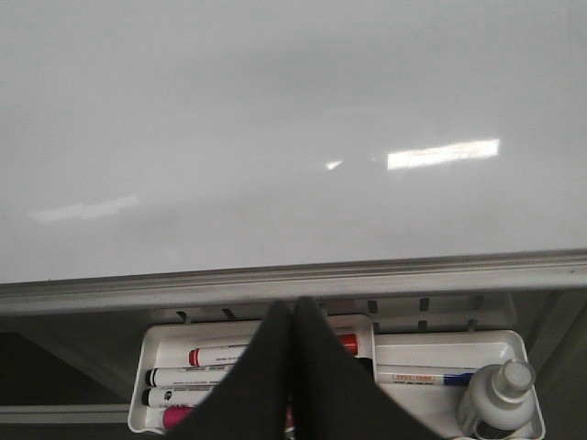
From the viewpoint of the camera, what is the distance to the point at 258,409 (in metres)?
0.068

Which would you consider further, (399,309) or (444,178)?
(399,309)

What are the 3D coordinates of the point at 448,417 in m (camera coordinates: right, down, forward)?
(0.120, 0.164, 0.359)

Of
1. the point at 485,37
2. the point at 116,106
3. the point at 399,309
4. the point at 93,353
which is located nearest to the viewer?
the point at 485,37

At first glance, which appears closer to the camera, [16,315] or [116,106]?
[116,106]

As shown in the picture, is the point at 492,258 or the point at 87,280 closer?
the point at 492,258

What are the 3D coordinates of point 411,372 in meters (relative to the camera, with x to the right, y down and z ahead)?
(0.095, 0.135, 0.375)

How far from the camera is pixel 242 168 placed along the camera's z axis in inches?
9.22

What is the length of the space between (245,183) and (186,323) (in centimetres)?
20.4

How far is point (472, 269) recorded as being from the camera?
22.2 centimetres

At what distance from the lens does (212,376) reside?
0.370 meters

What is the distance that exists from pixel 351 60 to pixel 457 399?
286 millimetres

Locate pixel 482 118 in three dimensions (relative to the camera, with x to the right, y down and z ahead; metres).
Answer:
(0.088, -0.043, 0.214)

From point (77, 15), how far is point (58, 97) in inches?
1.70

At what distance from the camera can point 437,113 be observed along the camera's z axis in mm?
216

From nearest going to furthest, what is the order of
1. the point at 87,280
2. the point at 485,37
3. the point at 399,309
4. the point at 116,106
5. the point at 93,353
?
the point at 485,37
the point at 116,106
the point at 87,280
the point at 399,309
the point at 93,353

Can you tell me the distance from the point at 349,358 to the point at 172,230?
18.1 centimetres

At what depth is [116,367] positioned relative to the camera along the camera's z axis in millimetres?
468

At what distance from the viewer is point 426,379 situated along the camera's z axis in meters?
0.372

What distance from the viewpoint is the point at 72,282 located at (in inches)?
10.33

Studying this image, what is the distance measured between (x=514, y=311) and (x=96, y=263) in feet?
0.986

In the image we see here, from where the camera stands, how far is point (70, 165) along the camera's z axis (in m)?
0.246

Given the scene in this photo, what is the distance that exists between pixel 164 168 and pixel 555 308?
284 millimetres
